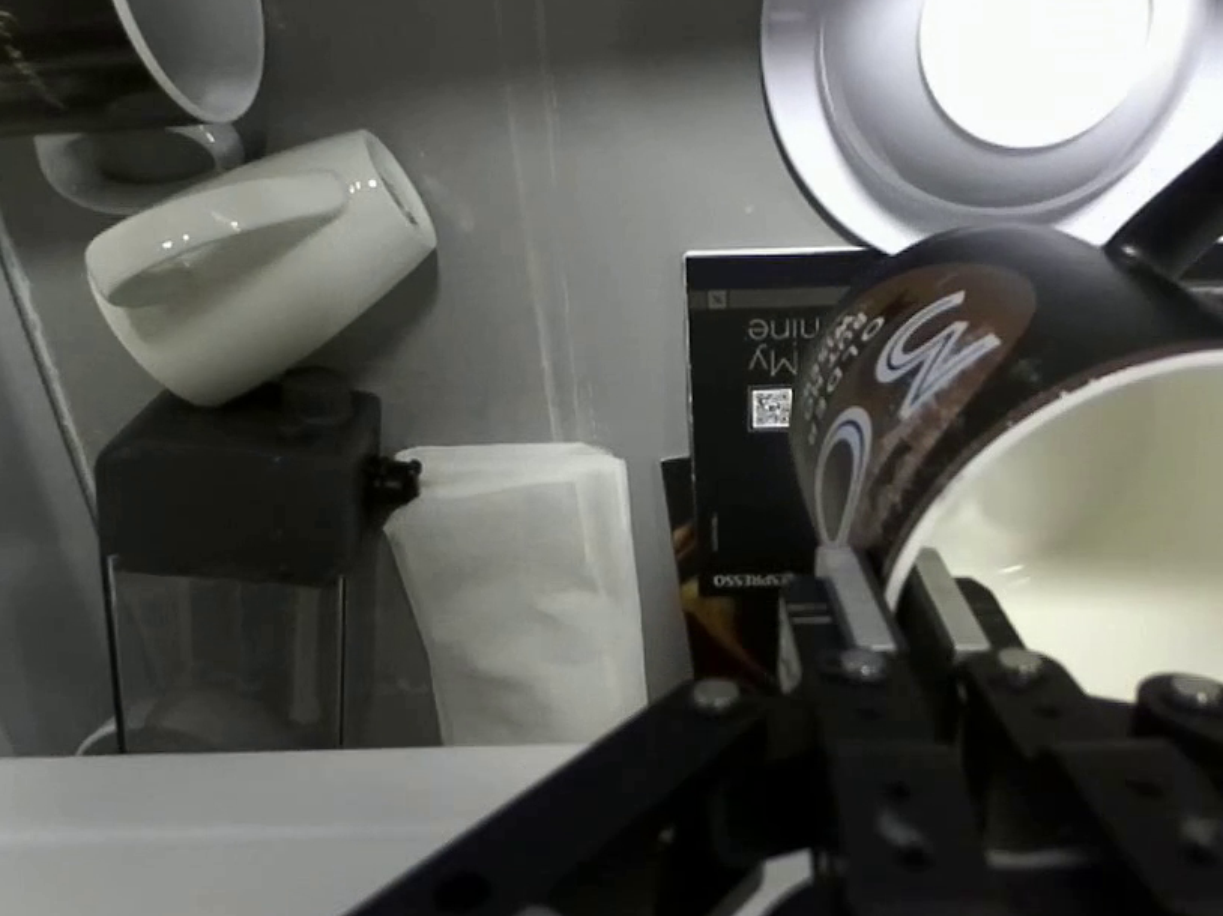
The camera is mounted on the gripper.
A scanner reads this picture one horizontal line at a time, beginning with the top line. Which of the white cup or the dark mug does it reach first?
the dark mug
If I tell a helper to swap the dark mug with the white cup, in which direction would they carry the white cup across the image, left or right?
left
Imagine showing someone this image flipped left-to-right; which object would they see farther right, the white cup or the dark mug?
the dark mug
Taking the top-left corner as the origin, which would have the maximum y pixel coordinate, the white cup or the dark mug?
the white cup
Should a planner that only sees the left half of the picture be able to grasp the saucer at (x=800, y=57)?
no
